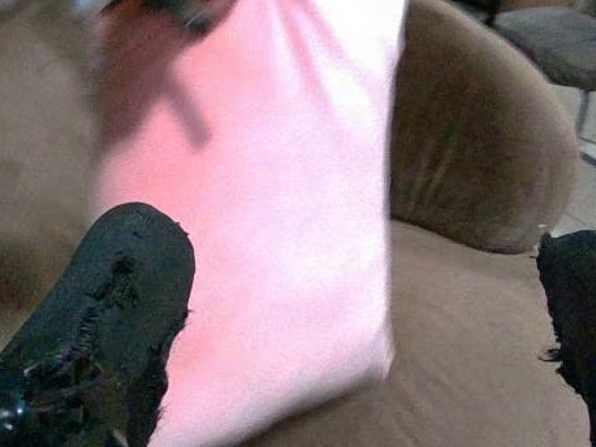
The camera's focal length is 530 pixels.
- How much distance separates the camera from the spot at pixel (124, 226)?
a. 86 mm b. 167 mm c. 322 mm
- a
- From the camera, how far is the spot at pixel (341, 334)?
a. 225 mm b. 460 mm c. 110 mm
- b
- How far off is the spot at pixel (440, 195) from the spot at pixel (453, 117)?
a. 183 mm b. 118 mm
- b
- what is distance of the spot at pixel (440, 195) to the camera
a. 511 mm b. 1165 mm c. 771 mm
- c
